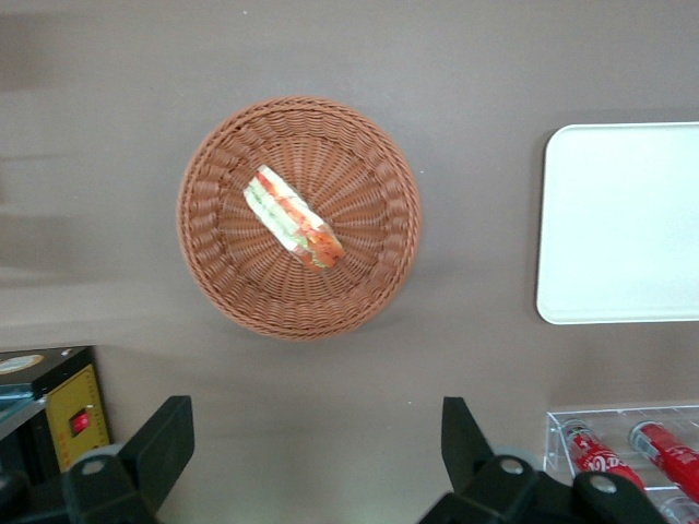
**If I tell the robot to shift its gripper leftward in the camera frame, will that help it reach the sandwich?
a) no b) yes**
b

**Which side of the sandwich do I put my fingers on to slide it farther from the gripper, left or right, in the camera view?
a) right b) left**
a

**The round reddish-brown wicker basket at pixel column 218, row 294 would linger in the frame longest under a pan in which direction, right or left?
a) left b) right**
a

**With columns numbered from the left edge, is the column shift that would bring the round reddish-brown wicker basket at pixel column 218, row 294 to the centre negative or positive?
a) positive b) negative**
a

